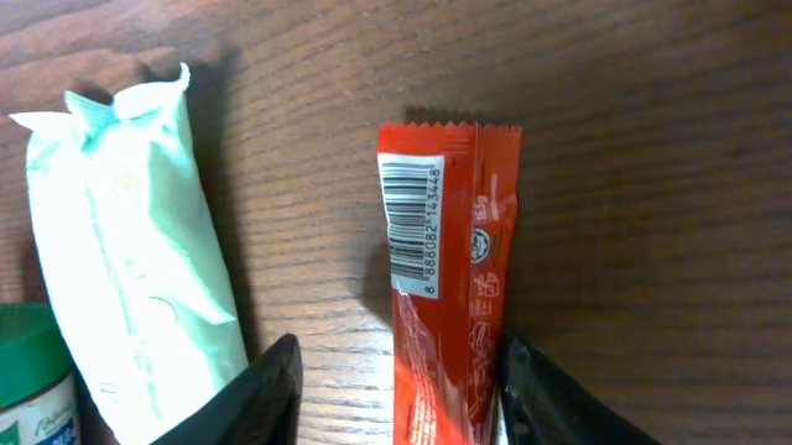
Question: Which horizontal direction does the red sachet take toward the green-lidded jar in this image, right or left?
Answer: Left.

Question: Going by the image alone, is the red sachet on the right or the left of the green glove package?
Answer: Right.

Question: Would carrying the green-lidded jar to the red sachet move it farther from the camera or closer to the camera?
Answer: Closer.

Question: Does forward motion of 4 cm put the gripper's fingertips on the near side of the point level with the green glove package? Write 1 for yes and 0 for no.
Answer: 0

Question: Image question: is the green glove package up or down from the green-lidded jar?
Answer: Up.

